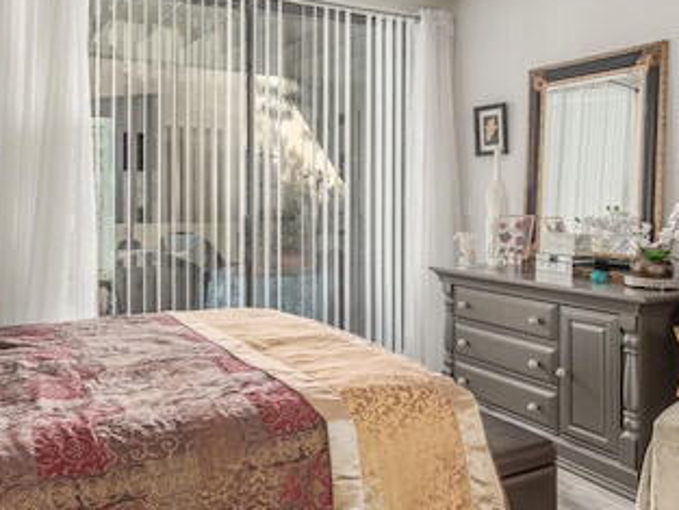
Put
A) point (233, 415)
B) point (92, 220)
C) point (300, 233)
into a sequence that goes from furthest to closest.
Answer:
point (300, 233) → point (92, 220) → point (233, 415)

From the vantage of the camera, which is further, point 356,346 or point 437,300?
point 437,300

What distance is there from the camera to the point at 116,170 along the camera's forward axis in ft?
11.9

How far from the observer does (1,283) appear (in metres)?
3.33

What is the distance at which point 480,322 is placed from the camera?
3749mm

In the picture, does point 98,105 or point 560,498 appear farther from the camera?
point 98,105

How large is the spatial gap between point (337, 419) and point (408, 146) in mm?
3075

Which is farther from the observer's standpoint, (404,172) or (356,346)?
(404,172)

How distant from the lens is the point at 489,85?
440cm

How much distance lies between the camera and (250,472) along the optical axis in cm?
170

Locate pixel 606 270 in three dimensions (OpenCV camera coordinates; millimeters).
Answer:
(1415, 72, 3577)

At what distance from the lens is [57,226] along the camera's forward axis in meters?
3.39

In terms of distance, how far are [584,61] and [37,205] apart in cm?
300

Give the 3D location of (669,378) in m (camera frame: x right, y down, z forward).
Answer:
(1.43, 0.53, 2.97)

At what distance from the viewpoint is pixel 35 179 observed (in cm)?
336

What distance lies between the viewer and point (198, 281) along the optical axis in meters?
3.95

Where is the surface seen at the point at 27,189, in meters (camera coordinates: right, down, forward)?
(-1.54, -0.33, 3.34)

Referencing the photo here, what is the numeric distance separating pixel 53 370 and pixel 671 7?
3.17 metres

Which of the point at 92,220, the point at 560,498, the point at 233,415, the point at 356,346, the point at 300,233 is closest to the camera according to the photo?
the point at 233,415

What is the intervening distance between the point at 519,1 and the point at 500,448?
2.98m

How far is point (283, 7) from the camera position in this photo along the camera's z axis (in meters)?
4.11

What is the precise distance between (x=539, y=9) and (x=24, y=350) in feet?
10.9

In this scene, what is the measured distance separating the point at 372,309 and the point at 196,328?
201 cm
